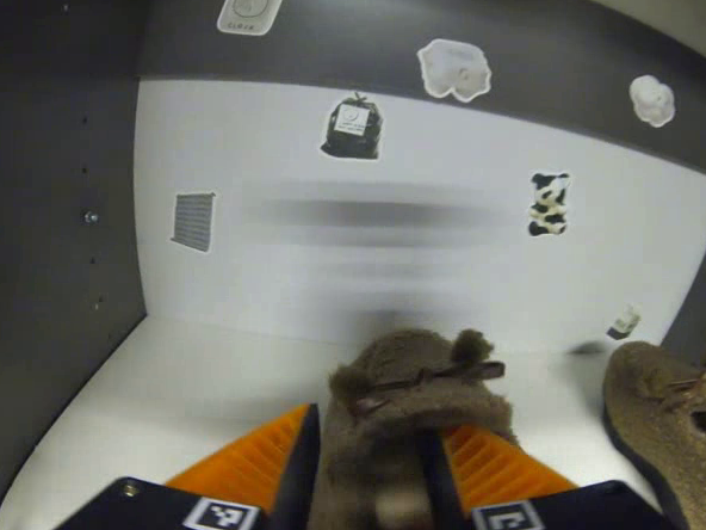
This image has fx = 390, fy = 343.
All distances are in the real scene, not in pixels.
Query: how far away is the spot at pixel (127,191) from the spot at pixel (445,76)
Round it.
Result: I get 22 cm.
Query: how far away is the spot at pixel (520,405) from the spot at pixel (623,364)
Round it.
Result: I get 8 cm.
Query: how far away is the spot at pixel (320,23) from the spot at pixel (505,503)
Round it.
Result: I get 25 cm.
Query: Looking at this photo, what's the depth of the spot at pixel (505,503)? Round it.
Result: It's roughly 7 cm from the lens.
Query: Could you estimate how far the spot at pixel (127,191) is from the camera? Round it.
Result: Close to 22 cm.
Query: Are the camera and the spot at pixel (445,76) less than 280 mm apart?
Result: yes
